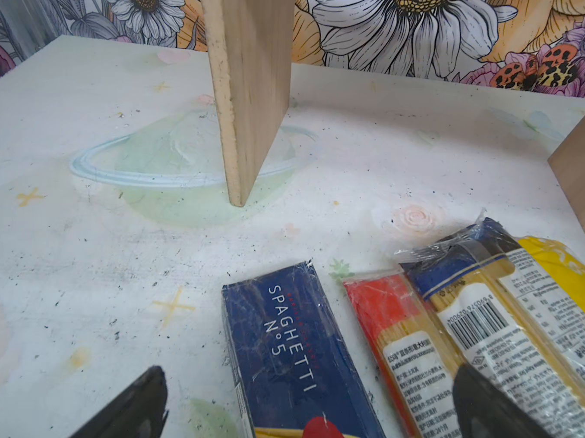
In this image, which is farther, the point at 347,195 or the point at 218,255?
the point at 347,195

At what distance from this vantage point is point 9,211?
0.923ft

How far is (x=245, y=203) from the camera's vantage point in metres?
0.302

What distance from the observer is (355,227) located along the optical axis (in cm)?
29.2

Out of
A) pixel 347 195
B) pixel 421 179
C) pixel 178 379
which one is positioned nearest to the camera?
pixel 178 379

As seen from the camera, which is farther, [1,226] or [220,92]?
[1,226]

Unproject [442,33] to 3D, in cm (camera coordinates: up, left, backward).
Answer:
(29.9, -25.9, -48.3)

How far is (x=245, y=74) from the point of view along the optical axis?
0.746ft

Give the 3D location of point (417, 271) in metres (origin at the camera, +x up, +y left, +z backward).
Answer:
(-0.038, -0.098, -0.220)

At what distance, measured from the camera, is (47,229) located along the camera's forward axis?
272mm

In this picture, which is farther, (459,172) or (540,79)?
(540,79)

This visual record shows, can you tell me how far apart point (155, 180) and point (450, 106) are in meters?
0.445

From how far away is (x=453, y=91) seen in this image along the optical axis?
49.1cm

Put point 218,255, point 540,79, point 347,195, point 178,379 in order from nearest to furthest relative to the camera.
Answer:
point 178,379
point 218,255
point 347,195
point 540,79

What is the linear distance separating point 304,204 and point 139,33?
0.462 meters

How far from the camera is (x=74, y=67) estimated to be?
447mm

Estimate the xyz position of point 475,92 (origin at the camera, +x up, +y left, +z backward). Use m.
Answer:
(0.208, -0.323, -0.492)

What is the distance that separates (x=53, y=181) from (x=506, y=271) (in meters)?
0.409

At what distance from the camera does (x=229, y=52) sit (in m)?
0.194

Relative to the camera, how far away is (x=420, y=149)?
14.98 inches

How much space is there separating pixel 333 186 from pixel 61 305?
0.847ft

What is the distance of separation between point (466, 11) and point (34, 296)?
64.8cm

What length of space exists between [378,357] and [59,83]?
0.508 metres
